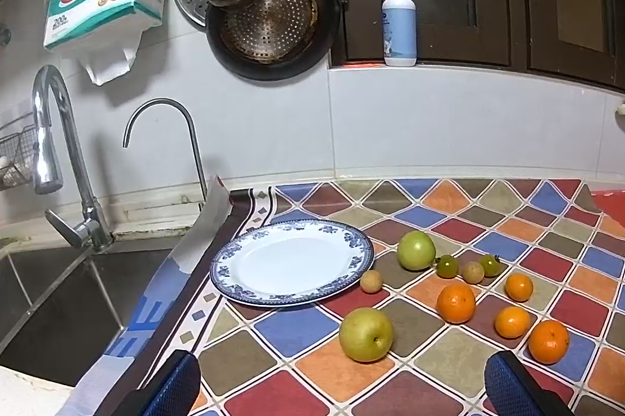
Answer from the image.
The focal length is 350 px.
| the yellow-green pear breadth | 49 millimeters |
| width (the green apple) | 49 millimeters |
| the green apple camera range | 411 millimeters |
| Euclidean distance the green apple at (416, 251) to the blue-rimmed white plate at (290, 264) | 166 millimeters |
